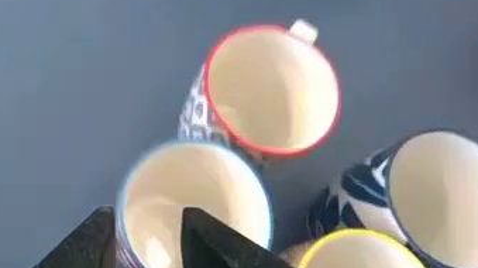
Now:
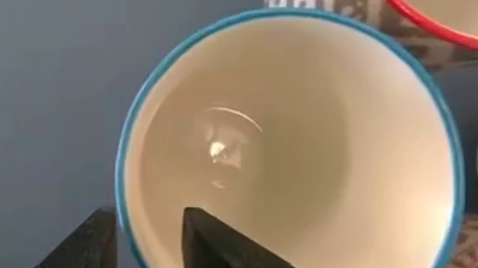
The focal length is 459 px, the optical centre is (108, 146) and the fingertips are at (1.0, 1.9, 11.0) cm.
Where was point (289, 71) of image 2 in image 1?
[190, 171]
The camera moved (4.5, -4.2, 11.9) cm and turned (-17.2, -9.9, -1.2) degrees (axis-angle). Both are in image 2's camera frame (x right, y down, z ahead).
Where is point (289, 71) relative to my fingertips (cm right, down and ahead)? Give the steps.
In image 1: (190, 171)
Lens distortion: small
Without the rotation = (190, 171) rotated by (17.2, 9.9, 1.2) degrees = (281, 31)
Shift in y = 31 − 71 = -40 px
Pixels from centre = 31 − 146 = -115 px
Depth = (focal length × move down − pixels from centre × move ahead) ÷ shift = (459 × (-4.2) − (-115) × 11.9) ÷ (-40) = (-1927.8 − (-1368.5)) ÷ (-40) = -559.3 ÷ (-40) = 14.0 cm
Right of the camera = (x − centre x) × depth ÷ focal length = (289 − 108) × 14.0 ÷ 459 = 5.5 cm
Down from the camera = (y − centre y) × depth ÷ focal length = (71 − 146) × 14.0 ÷ 459 = -2.3 cm
From the fingertips = (right, down, depth) − fingertips = (5.5, -2.3, 14.0) − (1.0, 1.9, 11.0) = (4.5, -4.2, 3.0) cm
If I closed now, would that point be between the fingertips? no
